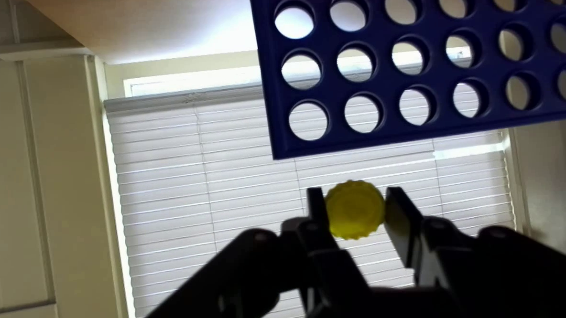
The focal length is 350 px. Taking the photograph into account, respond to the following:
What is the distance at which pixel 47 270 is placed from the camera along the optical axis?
68.4 centimetres

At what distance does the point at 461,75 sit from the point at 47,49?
2.404 ft

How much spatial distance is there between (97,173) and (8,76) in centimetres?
24.9

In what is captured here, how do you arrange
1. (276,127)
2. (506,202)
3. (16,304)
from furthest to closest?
(506,202) → (16,304) → (276,127)

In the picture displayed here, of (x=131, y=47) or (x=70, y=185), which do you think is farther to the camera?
(x=70, y=185)

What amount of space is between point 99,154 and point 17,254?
24.1cm

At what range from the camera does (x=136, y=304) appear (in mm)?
708

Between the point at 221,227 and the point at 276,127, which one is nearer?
the point at 276,127

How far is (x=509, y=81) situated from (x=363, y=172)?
539mm

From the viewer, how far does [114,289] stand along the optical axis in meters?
0.69

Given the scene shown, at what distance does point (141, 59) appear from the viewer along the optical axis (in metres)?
0.68

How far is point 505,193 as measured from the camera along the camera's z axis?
0.80 m

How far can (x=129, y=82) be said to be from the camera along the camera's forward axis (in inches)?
29.89

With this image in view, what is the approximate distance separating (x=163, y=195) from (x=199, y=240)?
119 mm

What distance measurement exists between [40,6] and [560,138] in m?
1.02

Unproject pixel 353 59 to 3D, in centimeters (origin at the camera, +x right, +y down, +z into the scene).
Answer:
(15.9, -22.4, 79.0)

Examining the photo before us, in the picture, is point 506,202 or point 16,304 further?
point 506,202

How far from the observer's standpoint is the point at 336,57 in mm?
218

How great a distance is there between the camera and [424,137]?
0.716ft

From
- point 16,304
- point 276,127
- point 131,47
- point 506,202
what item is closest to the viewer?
point 276,127

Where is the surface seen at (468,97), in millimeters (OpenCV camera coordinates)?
(428, -143, 799)

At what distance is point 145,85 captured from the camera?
764 millimetres

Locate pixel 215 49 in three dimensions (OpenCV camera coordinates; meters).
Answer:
(-0.128, -0.208, 0.673)
